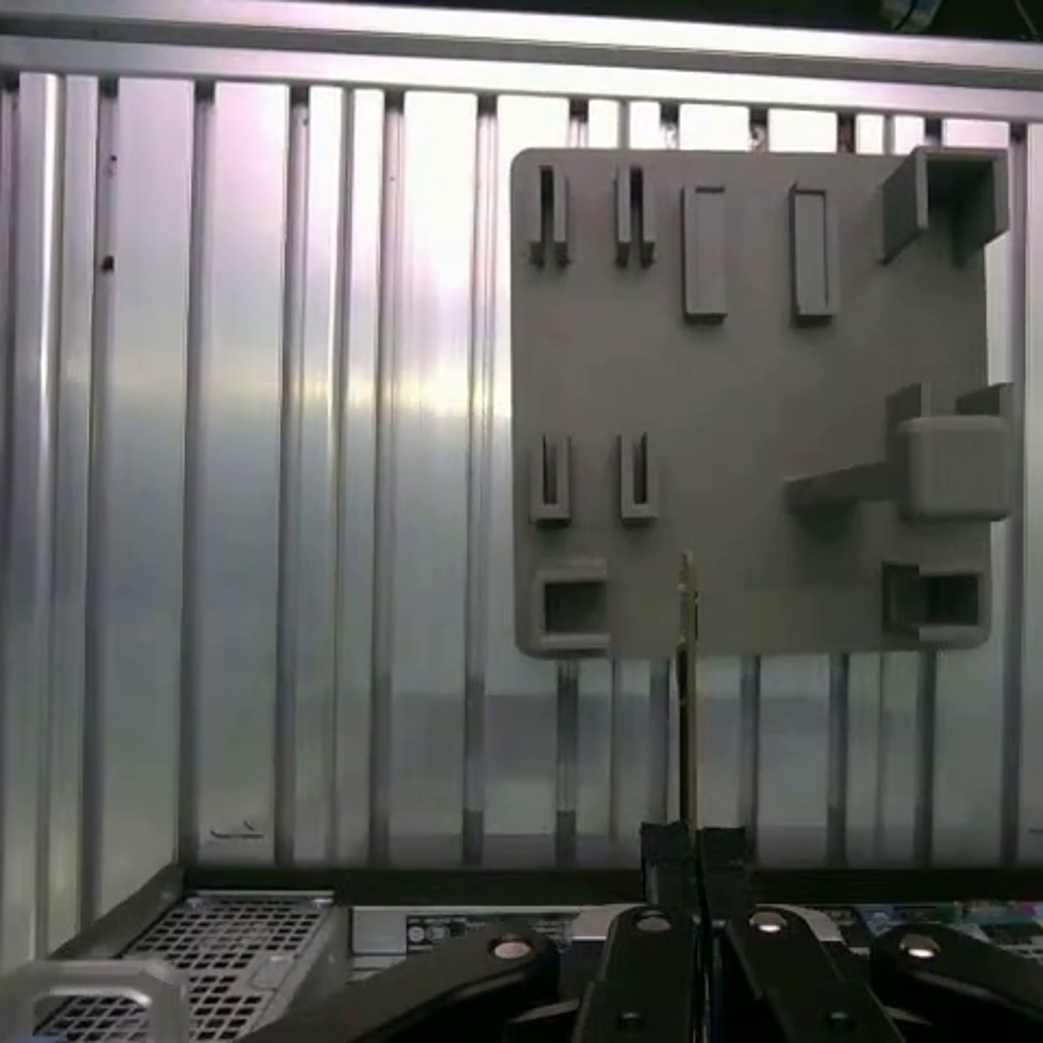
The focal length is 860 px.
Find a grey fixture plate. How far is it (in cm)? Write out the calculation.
Position in the image: (724, 309)
Endpoints: (759, 155), (759, 652)
Size in the image = 652 − 155 = 497 px
True size ≈ 21.5 cm
Depth = focal length × true size / size in the image = 860 × 21.5 / 497 = 37.2 cm
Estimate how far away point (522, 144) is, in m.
0.373
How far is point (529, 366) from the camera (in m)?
0.364
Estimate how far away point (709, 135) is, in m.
0.377
